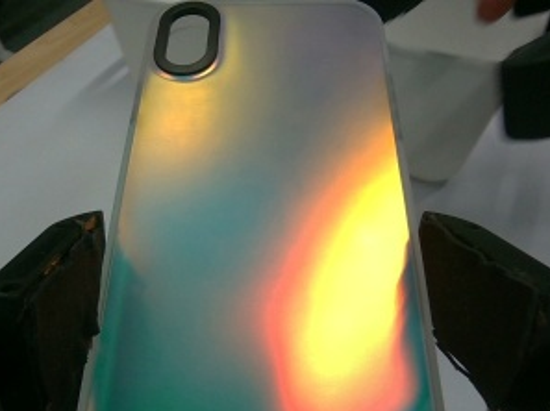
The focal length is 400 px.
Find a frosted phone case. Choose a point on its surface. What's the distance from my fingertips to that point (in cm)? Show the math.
Where the fingertips would meet: pixel (256, 249), depth ≈ 11.4 cm
Frosted phone case: pixel (263, 347), depth ≈ 7.8 cm
Forward = object depth - fingertip depth = 7.8 - 11.4 = -3.6 cm
Right of the fingertips ≈ -0.2 cm
Down from the fingertips ≈ 1.7 cm
Straight-line distance = √(forward² + right² + down²) = √((-3.6)² + (-0.2)² + 1.7²) = 4.0 cm
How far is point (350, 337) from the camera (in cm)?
7.8
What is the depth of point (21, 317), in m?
0.06
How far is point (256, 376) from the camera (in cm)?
7.6
